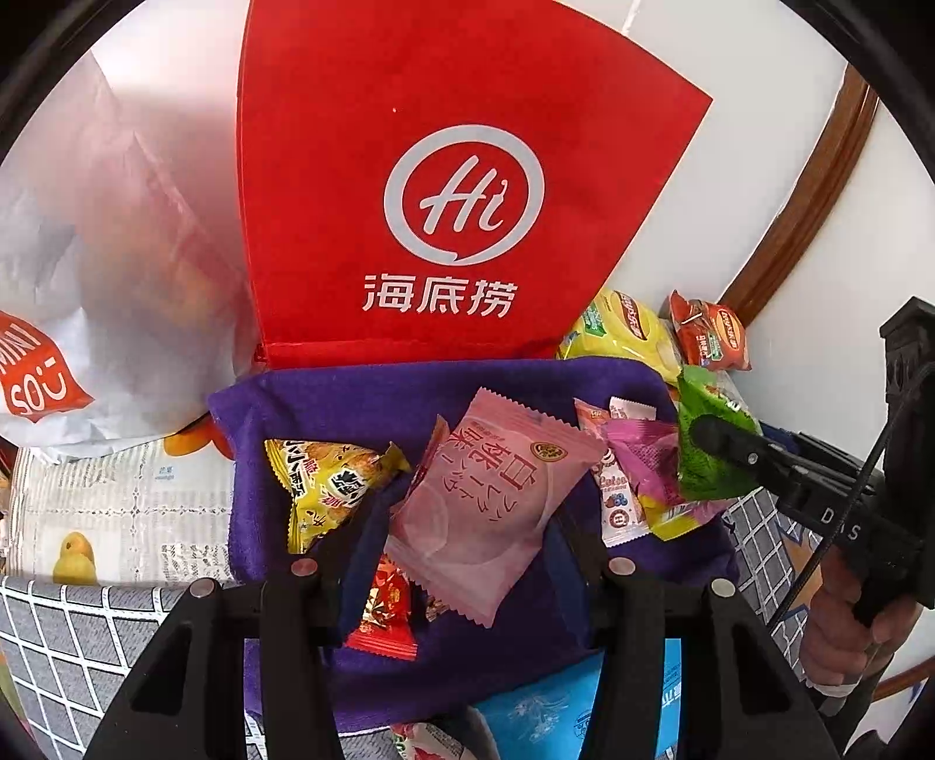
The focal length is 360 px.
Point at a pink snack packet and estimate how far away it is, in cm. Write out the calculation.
Pixel: (466, 534)
Endpoints: (431, 461), (542, 534)
Span in pixels = √((542 − 431)² + (534 − 461)²) = 133 px
Physical span ≈ 4.2 cm
Distance from the camera = focal length × physical span ÷ span in pixels = 360 × 4.2 ÷ 133 = 11.4 cm
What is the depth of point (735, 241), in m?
0.39
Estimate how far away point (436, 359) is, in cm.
25.4
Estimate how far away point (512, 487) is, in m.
0.11
